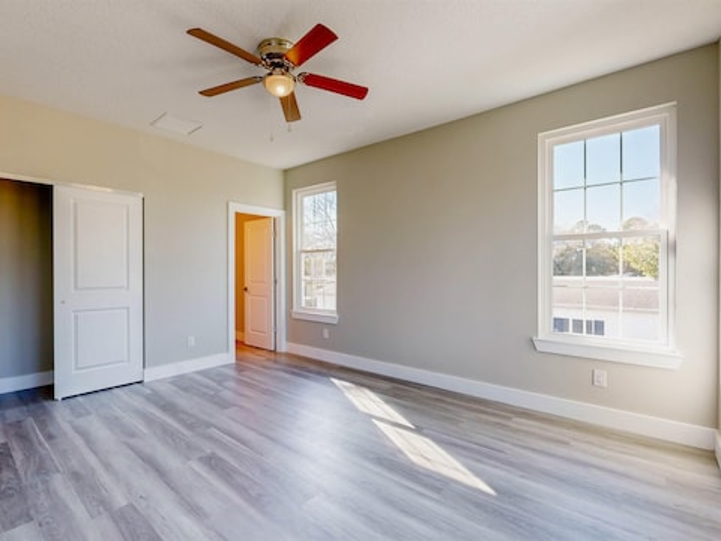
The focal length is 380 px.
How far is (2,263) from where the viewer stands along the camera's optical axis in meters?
3.69

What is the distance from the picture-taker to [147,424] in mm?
2915

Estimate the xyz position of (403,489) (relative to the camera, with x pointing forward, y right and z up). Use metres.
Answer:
(2.10, 0.23, -1.21)

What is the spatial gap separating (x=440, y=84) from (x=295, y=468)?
2983 millimetres

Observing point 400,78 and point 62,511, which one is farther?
point 400,78

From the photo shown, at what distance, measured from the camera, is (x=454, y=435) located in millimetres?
2767

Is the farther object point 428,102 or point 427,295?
point 427,295

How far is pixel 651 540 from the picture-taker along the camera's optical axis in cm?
172

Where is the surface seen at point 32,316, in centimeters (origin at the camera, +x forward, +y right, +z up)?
(388, -348, -48)

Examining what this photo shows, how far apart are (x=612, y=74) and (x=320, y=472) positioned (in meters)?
3.50

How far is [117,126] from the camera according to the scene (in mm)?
3805

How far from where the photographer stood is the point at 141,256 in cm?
400

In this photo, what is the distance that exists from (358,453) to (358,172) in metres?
3.19

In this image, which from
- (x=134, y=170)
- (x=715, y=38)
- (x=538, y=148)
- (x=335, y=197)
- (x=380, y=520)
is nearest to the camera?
(x=380, y=520)

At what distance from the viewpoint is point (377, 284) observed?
14.5ft

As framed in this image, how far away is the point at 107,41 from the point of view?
238 centimetres

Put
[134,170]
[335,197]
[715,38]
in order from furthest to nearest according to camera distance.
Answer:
[335,197] → [134,170] → [715,38]

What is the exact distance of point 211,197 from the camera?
460cm

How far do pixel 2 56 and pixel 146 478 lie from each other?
2.99 m

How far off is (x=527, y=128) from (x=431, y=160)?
946 mm

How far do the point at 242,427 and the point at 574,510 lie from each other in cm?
220

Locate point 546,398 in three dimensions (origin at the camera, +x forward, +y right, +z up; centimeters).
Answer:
(319, 153, -107)
